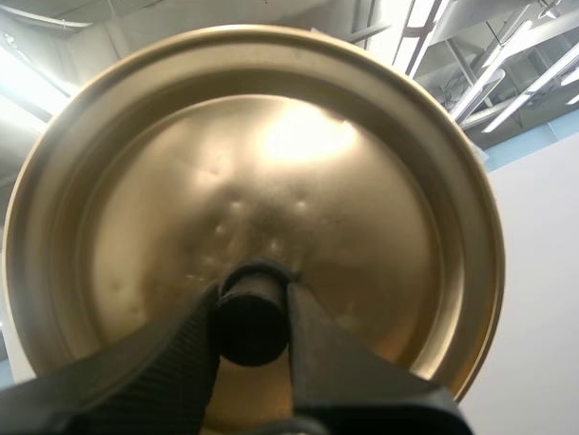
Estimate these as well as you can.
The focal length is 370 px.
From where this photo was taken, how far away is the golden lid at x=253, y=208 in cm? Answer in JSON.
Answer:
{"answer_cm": 13.6}
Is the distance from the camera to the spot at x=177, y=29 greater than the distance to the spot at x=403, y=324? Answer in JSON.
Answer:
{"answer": true}
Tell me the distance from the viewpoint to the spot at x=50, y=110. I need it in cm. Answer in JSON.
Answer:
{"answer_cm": 162.6}
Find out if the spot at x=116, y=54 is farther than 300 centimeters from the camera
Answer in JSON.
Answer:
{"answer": false}
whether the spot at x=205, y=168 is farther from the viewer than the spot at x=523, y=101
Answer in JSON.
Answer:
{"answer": false}
